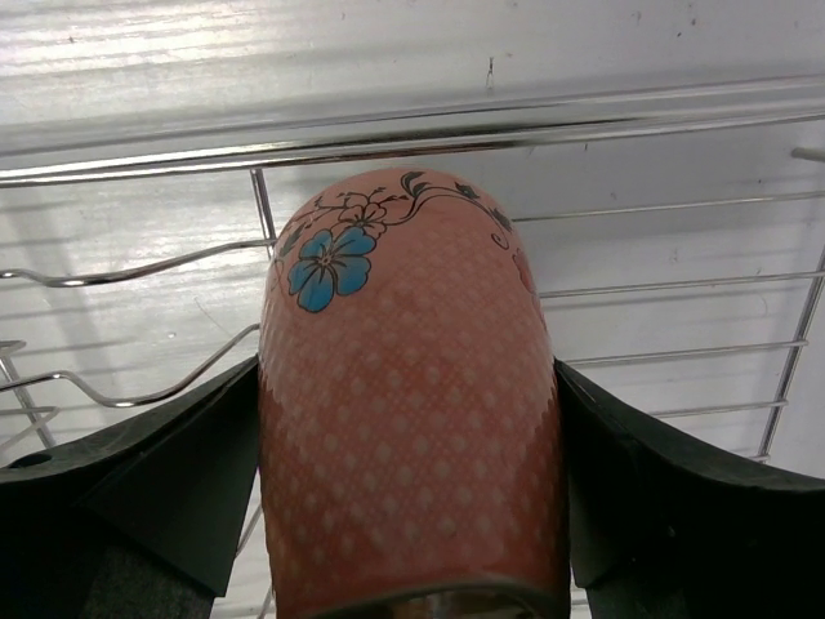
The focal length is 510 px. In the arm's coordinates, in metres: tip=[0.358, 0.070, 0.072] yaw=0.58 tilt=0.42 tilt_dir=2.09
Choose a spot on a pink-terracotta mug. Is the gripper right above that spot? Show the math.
Pink-terracotta mug: at (413, 386)
Spot straight below the gripper: (407, 285)
Error right in the image: about 0.003 m
Error up in the image: about 0.030 m, after correcting for the viewing angle (in raw pixels, the point is below the landing spot)
Image right, in the arm's axes = (cos(yaw), sin(yaw)) = (cos(0.58), sin(0.58)) = (0.836, 0.548)
Image up, in the arm's axes = (-sin(yaw), cos(yaw)) = (-0.548, 0.836)
Move = error right * image right + error up * image up = 0.003 * (0.836, 0.548) + 0.030 * (-0.548, 0.836) = (-0.014, 0.027) m
Target = tip + move = (0.358, 0.070) + (-0.014, 0.027) = (0.344, 0.097) m
Distance to move = sqrt((-0.014)^2 + 0.027^2) = 0.030 m
Lined up (within 0.02 m)? 0.030 >= 0.02, so no
